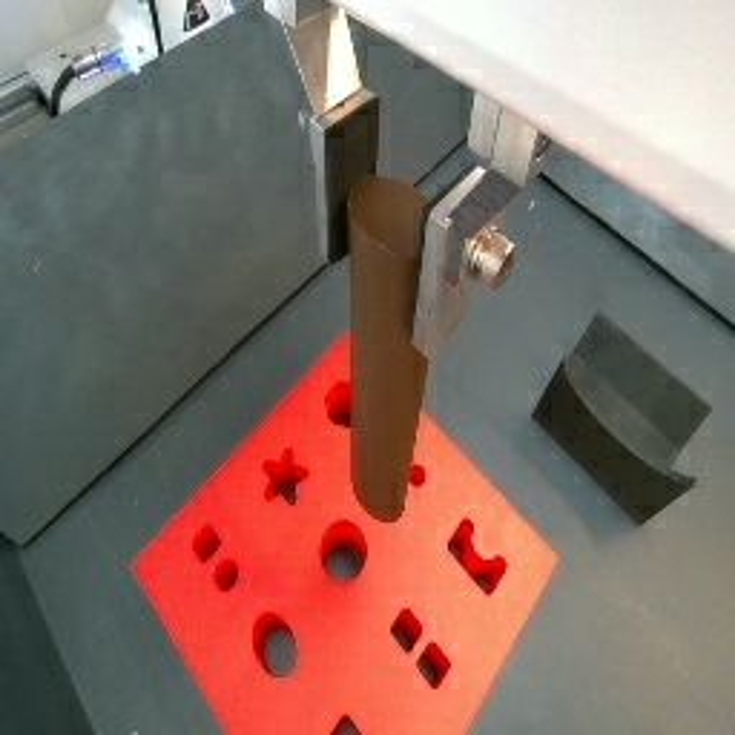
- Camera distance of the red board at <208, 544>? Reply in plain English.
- Depth: 14.1 in.
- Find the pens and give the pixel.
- This photo doesn't show any pens.
